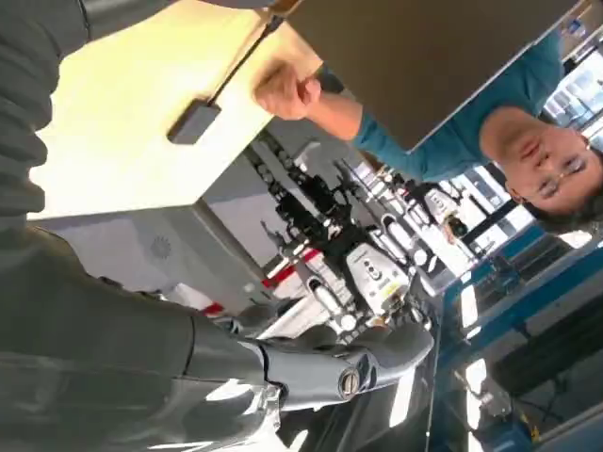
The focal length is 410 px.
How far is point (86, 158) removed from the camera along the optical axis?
467mm

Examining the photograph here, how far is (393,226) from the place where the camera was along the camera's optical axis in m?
2.413

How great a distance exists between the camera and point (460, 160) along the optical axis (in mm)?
932

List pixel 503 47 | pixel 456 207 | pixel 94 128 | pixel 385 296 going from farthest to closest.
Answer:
pixel 456 207 > pixel 385 296 > pixel 94 128 > pixel 503 47

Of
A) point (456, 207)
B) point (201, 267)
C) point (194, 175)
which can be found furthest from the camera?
point (456, 207)

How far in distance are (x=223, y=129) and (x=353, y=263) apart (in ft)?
5.653

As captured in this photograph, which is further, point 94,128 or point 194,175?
point 194,175

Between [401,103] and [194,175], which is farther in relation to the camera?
[194,175]

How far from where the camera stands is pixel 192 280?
1616 mm

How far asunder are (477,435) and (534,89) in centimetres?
197.8

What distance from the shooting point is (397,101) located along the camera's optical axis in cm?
35.6

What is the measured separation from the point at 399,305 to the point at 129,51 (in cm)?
214.6

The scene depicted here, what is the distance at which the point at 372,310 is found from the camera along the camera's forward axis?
2262 mm

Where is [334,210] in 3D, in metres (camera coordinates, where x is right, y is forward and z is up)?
(0.201, 2.422, 0.092)

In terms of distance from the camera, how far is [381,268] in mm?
2267

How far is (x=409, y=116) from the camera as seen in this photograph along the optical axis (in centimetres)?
34.9

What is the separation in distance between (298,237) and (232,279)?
2.924 ft

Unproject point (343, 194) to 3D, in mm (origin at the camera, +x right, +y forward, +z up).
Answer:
(258, 2484, 192)

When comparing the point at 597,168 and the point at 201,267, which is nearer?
the point at 597,168

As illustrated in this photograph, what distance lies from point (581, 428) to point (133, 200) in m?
2.455

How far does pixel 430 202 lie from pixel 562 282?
1.432 meters

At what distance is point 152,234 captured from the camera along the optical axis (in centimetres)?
164.0

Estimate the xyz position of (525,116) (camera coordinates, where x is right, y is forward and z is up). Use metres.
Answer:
(0.476, 0.841, 0.234)
